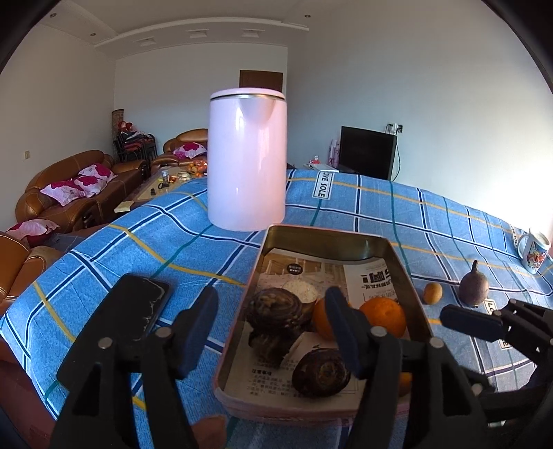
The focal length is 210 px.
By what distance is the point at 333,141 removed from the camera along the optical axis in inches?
88.97

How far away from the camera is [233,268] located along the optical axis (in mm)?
246

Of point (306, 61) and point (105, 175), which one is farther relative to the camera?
point (306, 61)

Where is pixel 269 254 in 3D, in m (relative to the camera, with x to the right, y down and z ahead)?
(-0.001, 0.023, 0.263)

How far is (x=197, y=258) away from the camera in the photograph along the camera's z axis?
0.866 ft

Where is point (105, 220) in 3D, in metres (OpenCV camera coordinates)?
(-1.605, -0.149, 1.588)

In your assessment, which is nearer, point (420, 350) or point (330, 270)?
point (420, 350)

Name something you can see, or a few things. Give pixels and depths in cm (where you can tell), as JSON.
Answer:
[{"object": "black phone", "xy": [138, 307], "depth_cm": 17.0}, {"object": "small yellow fruit", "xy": [433, 293], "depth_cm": 18.7}, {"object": "printed mug", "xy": [535, 250]}, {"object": "pink kettle", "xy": [247, 159], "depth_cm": 28.4}, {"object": "purple pointed fruit", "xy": [474, 286]}, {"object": "pink tin tray", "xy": [410, 297], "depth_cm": 16.0}]

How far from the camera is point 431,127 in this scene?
3.492 ft

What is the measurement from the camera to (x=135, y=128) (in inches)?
123.11

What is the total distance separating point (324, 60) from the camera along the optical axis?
7.045 feet

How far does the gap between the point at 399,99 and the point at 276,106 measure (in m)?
1.79

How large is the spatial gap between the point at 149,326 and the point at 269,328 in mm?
111

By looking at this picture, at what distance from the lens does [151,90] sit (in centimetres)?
287.7

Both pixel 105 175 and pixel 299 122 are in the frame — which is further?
pixel 299 122

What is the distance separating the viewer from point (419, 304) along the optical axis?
0.14m

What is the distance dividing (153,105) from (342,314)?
14.902ft

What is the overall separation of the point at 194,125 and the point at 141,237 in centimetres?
412.0
